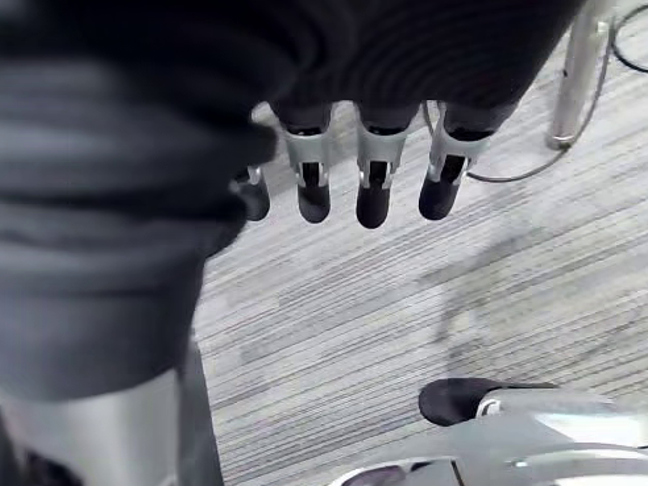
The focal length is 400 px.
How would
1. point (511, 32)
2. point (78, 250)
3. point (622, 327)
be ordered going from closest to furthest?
point (78, 250)
point (511, 32)
point (622, 327)

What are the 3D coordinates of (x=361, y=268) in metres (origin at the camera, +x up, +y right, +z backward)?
(-0.040, 0.059, -0.629)

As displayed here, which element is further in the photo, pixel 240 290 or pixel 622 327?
pixel 240 290

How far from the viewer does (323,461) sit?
0.547m

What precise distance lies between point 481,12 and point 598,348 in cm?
55.1

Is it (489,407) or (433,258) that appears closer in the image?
(489,407)

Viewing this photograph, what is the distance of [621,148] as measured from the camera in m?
0.566

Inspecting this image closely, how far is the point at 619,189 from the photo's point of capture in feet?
1.799

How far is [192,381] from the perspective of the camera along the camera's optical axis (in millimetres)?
614

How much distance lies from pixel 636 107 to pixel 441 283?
1.155ft

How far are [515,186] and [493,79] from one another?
22.16 inches

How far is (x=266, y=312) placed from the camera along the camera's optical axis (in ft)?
2.148

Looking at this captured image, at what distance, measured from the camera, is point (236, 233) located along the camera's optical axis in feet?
0.227

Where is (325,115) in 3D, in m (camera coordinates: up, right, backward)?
(0.042, 0.001, -0.139)

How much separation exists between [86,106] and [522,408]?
29.4 cm

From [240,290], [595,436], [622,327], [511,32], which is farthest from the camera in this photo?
[240,290]

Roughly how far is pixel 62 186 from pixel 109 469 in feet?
0.165

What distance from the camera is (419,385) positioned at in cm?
54.2

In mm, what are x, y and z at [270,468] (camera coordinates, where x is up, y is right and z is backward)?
(-338, -79, -567)

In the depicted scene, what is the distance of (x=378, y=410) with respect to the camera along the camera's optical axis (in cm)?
54.7

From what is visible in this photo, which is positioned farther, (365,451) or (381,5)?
(365,451)

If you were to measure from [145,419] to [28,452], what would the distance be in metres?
0.021

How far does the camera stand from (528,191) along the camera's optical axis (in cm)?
58.6
